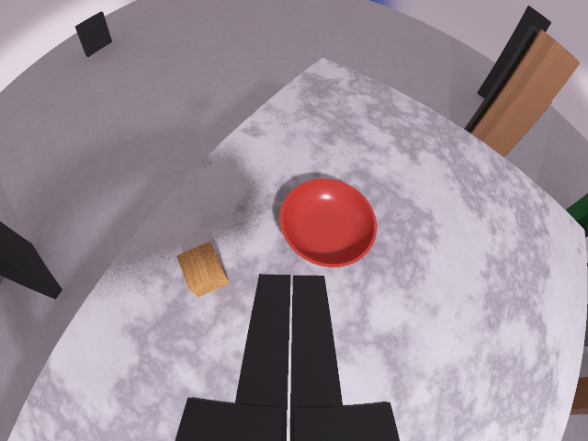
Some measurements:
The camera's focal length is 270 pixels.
[INFO] the bowl at <328, 222> distance to camera (inches): 11
[INFO] depth to the cube at <202, 269> (inches): 9
[INFO] farther item, the spot at pixel <176, 307> vs the spot at pixel <230, 127>: spot at pixel <230, 127>
[INFO] distance between the spot at pixel <230, 127> and the spot at pixel <327, 106> (inches): 54
[INFO] camera distance difference the spot at pixel <327, 106> vs the spot at pixel <211, 305> (inches): 5
